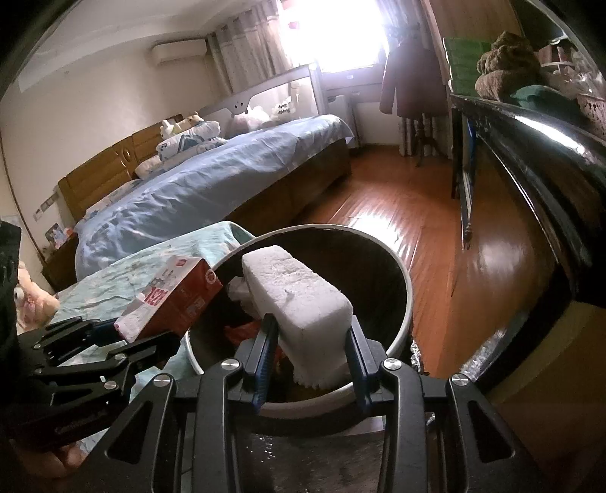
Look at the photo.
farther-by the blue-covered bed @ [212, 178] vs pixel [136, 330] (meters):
0.670
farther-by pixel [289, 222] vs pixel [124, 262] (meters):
0.872
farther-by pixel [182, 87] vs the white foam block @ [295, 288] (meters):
2.062
